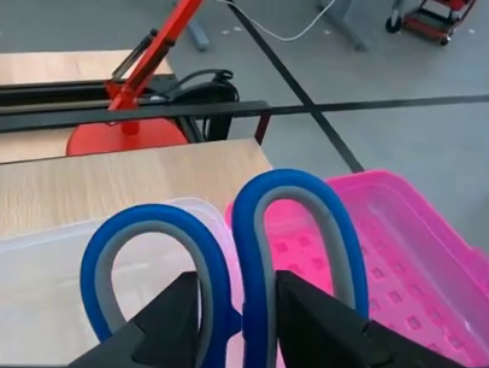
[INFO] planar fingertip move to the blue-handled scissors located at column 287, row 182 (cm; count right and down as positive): +1.4, -2.8
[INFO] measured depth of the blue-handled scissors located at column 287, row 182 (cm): 10.3
